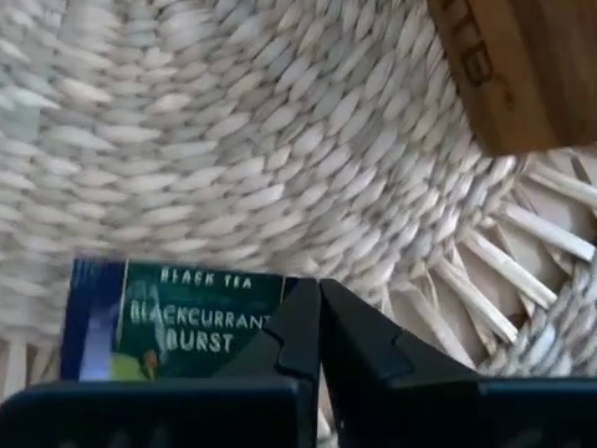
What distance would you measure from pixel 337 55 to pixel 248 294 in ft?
0.217

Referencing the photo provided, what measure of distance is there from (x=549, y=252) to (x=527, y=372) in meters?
0.034

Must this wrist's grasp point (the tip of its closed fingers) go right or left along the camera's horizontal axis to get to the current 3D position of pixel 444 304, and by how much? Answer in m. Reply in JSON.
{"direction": "right", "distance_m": 0.033}

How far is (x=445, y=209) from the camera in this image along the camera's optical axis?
10.8 cm

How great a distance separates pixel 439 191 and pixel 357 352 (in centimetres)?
5.7

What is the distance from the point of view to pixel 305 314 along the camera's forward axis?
8.1 centimetres

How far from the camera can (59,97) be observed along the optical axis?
103 mm

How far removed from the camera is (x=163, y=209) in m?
0.104

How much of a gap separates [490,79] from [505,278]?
0.053 meters

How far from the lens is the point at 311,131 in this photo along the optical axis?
0.106m

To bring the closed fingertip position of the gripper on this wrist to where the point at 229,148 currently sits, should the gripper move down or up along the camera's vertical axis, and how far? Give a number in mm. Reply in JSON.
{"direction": "up", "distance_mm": 38}

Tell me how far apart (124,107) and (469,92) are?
9.1 cm

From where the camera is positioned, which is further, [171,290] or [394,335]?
[171,290]

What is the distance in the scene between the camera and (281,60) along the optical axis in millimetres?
105

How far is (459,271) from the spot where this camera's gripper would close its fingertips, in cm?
3.7

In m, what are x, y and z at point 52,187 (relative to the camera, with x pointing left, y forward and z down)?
(0.065, 0.103, -0.010)

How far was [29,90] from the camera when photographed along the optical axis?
0.102 m

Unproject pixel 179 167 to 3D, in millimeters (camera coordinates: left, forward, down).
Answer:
(31, 104, -15)

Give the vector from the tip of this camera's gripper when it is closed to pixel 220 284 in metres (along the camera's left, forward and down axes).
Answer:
(0.026, -0.008, -0.003)

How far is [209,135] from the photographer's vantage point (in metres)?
0.105

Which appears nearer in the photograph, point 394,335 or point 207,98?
point 394,335

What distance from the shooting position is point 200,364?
97 millimetres

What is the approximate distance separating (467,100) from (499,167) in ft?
0.066

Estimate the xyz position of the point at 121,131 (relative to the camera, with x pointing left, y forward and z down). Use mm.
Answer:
(47, 103, -24)
